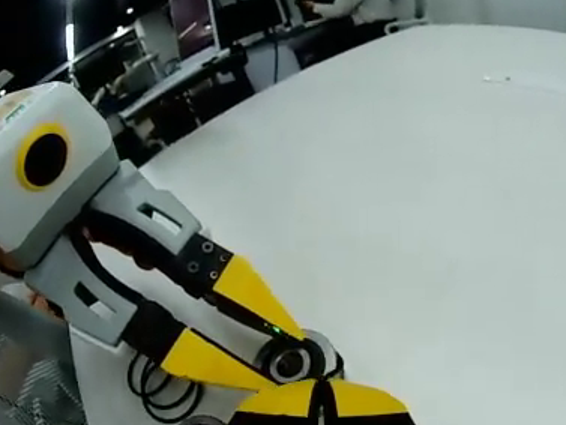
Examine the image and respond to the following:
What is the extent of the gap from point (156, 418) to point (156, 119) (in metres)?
3.893

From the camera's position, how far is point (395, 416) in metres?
0.072

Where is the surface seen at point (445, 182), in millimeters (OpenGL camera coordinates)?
(122, 24, -218)

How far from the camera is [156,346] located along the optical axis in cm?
11.7

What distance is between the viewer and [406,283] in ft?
0.543

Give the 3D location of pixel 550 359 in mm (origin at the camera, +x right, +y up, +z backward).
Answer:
(119, -67, -94)

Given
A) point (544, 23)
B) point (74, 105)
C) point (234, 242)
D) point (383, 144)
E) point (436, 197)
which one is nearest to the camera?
point (74, 105)

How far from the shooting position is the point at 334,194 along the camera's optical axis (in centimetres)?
25.8

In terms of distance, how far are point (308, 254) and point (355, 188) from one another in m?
0.075

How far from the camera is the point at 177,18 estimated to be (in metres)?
0.765

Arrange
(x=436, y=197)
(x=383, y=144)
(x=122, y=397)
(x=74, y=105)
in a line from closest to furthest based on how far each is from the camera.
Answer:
(x=74, y=105), (x=122, y=397), (x=436, y=197), (x=383, y=144)

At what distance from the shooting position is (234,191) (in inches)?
12.86

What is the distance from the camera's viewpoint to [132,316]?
0.121 metres

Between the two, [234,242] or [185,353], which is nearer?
[185,353]

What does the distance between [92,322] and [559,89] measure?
0.513 meters

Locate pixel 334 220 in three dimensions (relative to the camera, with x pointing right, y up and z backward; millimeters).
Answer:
(38, -6, -232)

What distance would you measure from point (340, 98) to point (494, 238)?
13.66 inches

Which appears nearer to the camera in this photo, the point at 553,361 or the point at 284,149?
the point at 553,361

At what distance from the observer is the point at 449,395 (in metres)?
0.107

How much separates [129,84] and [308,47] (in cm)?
252.6

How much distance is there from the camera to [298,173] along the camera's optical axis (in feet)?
1.005

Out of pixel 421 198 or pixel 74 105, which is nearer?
pixel 74 105

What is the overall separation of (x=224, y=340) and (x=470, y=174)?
21.3 cm
